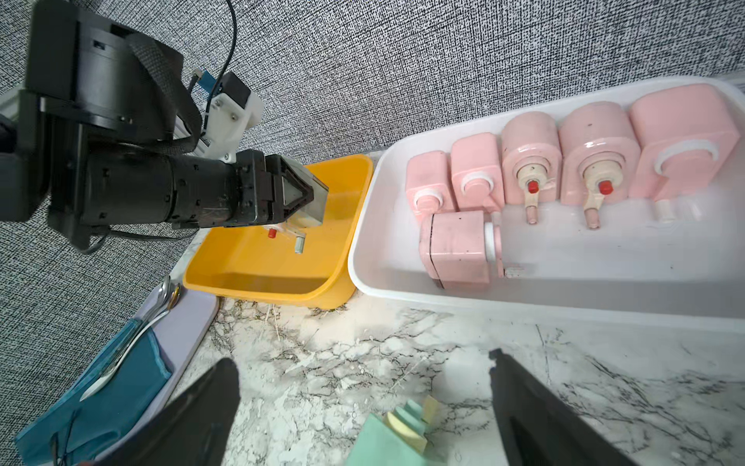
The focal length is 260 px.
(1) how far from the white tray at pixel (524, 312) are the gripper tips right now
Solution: 17.3 centimetres
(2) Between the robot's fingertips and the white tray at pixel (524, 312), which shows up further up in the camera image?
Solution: the white tray at pixel (524, 312)
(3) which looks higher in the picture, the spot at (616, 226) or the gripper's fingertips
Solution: the spot at (616, 226)
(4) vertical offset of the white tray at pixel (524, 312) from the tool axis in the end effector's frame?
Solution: 6.3 centimetres down
